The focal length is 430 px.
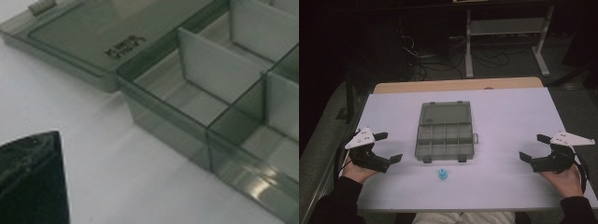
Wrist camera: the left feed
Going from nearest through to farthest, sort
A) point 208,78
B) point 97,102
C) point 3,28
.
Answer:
1. point 208,78
2. point 97,102
3. point 3,28

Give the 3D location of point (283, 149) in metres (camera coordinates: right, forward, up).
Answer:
(0.075, 0.232, -0.021)

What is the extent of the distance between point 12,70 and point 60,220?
0.829ft

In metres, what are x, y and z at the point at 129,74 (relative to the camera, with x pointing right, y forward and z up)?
(-0.010, 0.245, 0.021)

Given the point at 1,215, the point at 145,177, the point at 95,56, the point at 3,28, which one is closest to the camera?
the point at 1,215

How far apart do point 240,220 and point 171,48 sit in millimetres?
109

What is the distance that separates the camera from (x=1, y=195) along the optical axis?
0.070 meters

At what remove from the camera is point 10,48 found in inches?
13.42

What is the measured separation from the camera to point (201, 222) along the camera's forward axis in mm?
214

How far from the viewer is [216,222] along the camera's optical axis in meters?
0.212

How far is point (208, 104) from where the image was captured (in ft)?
0.874

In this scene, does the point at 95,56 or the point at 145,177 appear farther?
the point at 95,56

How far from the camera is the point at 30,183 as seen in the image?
7.7 centimetres

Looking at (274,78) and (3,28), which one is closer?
(274,78)

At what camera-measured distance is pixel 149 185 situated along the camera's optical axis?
23.6 centimetres

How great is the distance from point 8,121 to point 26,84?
0.033 metres

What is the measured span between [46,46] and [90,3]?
0.065 m

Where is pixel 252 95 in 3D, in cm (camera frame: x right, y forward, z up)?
(5.3, 21.8, 0.8)

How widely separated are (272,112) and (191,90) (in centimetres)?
6.1

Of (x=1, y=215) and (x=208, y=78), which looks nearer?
(x=1, y=215)

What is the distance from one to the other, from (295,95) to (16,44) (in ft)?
0.690

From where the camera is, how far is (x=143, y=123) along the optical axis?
256 millimetres

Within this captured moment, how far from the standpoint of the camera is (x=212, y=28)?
11.39 inches
